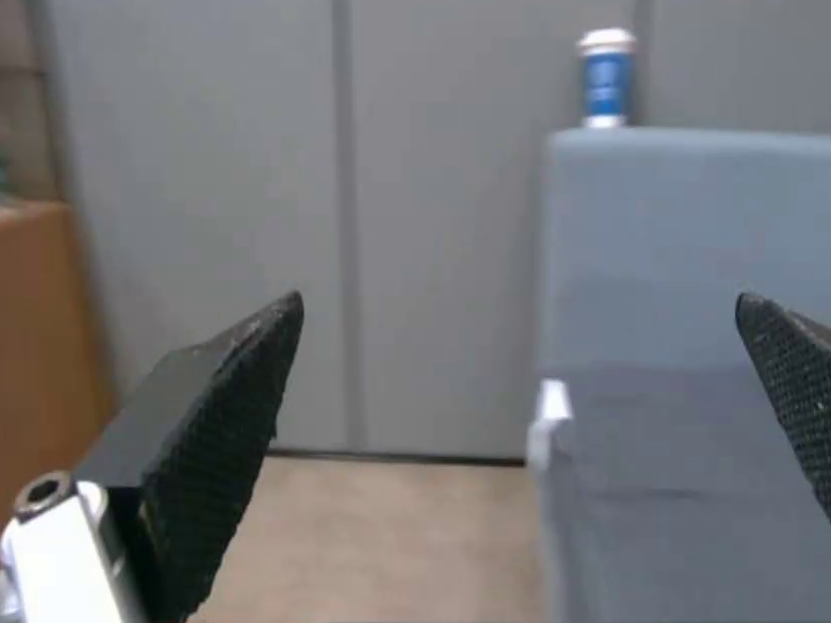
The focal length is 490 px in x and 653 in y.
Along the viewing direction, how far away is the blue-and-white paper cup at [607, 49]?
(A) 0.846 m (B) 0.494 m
A
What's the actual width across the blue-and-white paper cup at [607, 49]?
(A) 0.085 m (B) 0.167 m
A
